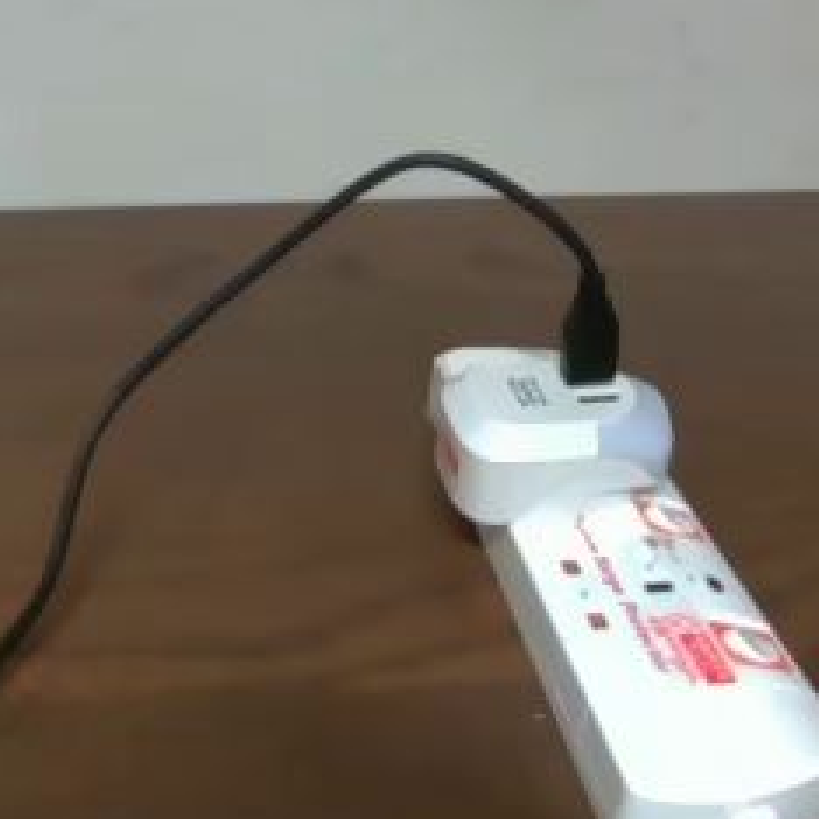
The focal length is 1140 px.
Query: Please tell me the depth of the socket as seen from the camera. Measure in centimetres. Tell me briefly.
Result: About 31 cm.
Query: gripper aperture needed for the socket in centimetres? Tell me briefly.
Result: Just about 6 cm.
